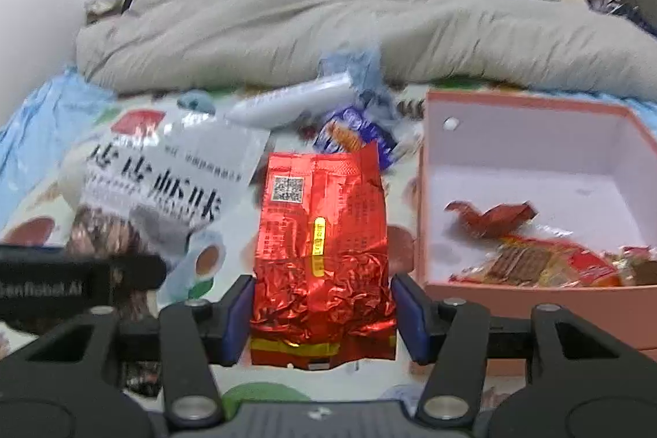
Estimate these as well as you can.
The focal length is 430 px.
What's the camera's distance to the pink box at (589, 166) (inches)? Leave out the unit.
21.4
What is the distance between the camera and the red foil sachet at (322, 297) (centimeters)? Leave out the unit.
13.7
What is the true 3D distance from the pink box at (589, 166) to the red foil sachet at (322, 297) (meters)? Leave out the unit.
0.570
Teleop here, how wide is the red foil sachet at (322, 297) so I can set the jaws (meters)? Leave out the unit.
0.046
